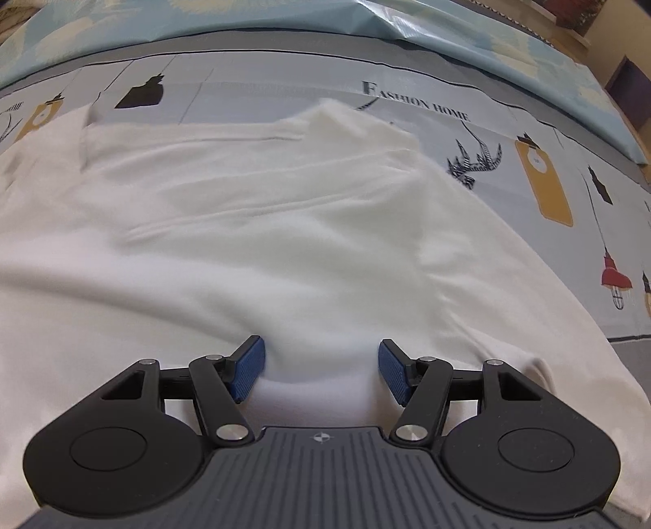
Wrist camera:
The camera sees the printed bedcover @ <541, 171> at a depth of 10.5 inches.
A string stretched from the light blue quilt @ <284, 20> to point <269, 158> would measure 10.4 inches.
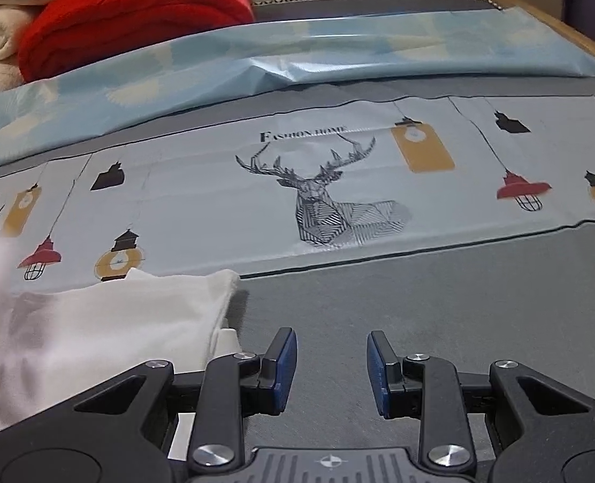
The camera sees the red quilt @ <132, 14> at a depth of 27.2 inches.
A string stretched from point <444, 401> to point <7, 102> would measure 40.8 inches.
